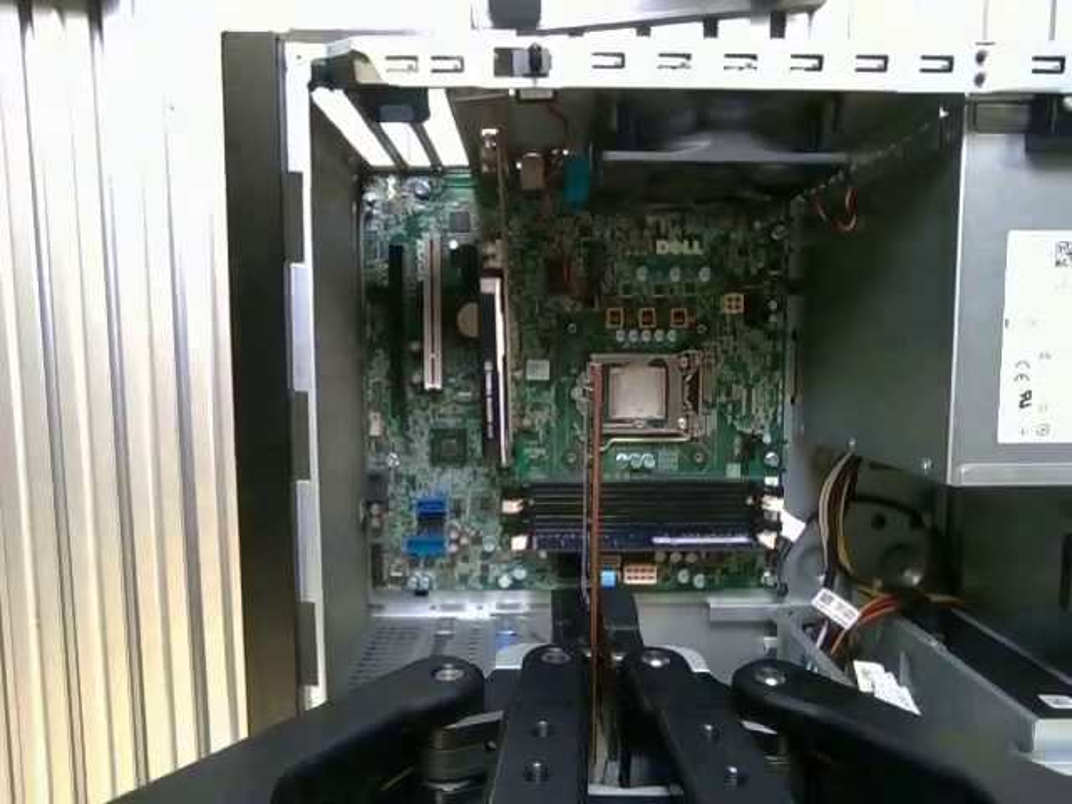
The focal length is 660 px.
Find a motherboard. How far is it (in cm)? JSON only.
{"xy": [499, 288], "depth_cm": 31.5}
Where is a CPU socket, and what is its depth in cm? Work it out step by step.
Position in the image: (649, 389)
Opposite edges: (646, 356), (648, 440)
Span in pixels = √((648 − 646)² + (440 − 356)²) = 84 px
Physical span ≈ 4.9 cm
Distance from the camera = focal length × physical span ÷ span in pixels = 660 × 4.9 ÷ 84 = 38.5 cm
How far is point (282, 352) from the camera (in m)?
0.230
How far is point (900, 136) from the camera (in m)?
0.273
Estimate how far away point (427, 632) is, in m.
0.387
